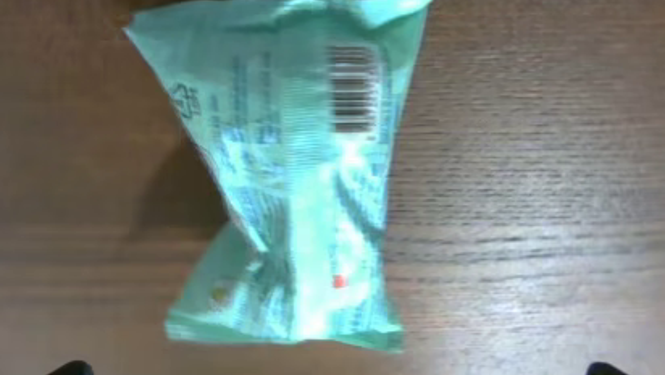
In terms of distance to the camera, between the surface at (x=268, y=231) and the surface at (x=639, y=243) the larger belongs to the surface at (x=639, y=243).
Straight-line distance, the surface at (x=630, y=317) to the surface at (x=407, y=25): 18.7 cm.
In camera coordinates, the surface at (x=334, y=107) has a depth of 12.6 cm.
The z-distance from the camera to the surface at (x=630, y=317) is 23.9 cm.
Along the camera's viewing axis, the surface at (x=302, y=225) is 13.6 cm out.
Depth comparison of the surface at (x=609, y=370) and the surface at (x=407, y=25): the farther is the surface at (x=407, y=25).
